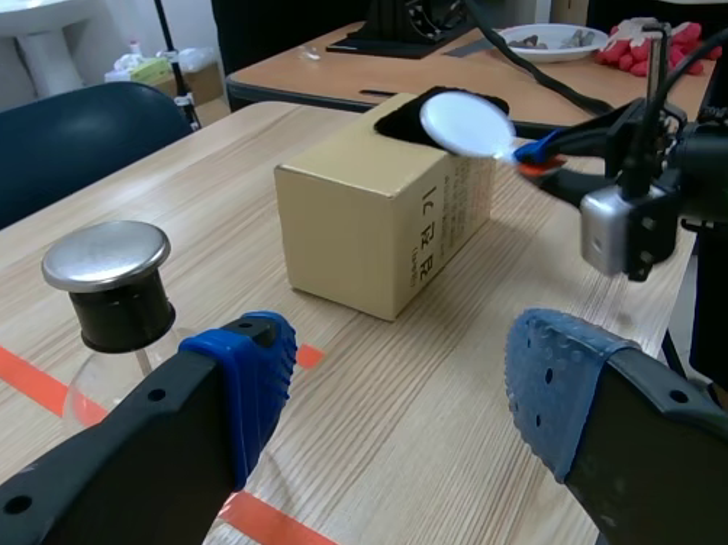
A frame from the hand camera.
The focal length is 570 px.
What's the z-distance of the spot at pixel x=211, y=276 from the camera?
Maybe 48.1 cm.

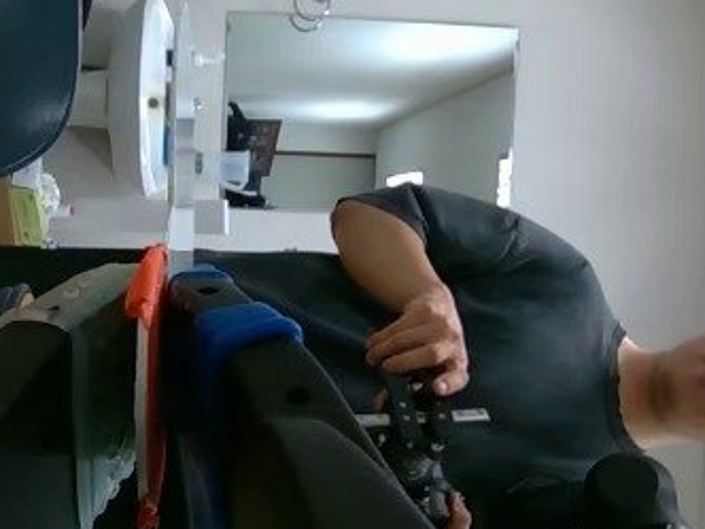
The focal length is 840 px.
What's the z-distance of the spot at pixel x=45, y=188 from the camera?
Maybe 211.4 cm.

